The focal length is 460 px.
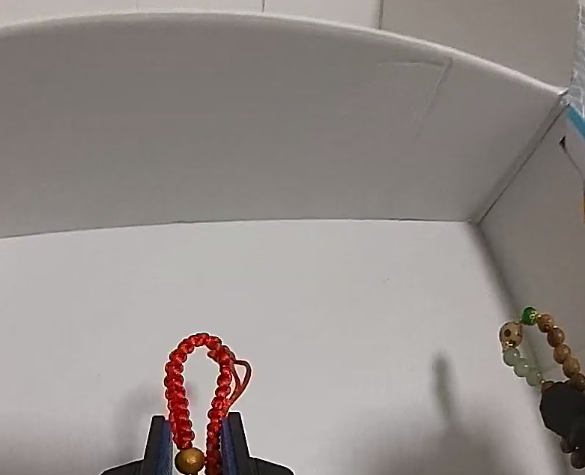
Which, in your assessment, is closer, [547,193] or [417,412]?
[417,412]

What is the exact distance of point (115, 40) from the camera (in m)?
0.15

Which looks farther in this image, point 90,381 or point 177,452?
point 90,381

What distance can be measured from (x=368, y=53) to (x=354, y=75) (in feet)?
0.04

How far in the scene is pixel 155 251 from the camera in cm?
22.7

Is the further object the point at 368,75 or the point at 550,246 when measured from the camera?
the point at 550,246

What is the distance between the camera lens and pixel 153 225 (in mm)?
236

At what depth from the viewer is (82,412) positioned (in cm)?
16.8

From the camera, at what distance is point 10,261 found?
0.659 feet

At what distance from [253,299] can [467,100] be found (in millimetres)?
152

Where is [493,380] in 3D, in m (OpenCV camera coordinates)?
(0.120, 0.075, 0.240)

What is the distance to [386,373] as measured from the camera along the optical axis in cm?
22.2

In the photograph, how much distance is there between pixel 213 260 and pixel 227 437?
0.14 meters

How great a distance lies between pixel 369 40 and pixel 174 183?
11.3 cm

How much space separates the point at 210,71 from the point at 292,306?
0.392 ft

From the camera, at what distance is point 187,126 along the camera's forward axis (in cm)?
19.3

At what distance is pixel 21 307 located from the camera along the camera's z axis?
0.19 meters

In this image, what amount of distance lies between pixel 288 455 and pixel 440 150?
17.7 cm

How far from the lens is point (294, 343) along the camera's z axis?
21.7 cm

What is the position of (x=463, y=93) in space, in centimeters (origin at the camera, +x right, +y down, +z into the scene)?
(8.9, -7.5, 21.7)

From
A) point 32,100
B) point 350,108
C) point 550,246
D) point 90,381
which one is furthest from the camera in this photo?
point 550,246

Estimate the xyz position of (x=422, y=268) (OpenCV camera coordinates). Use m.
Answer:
(0.080, 0.016, 0.272)

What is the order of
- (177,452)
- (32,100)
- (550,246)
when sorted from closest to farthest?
(177,452) < (32,100) < (550,246)
